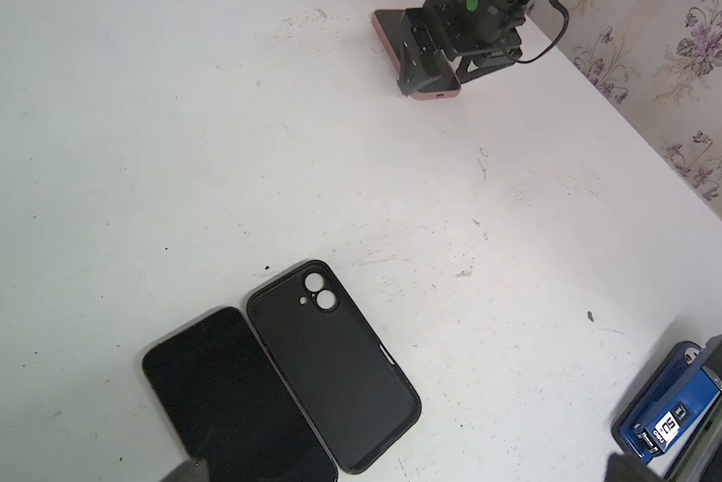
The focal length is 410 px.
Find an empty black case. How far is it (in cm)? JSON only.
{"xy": [334, 369], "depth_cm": 31.8}
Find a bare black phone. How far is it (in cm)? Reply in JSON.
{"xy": [240, 424], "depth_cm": 28.2}
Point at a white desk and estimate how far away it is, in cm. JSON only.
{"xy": [89, 142], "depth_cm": 35.4}
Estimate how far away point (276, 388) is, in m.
0.299
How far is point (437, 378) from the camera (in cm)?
34.3
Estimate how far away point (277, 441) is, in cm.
28.4
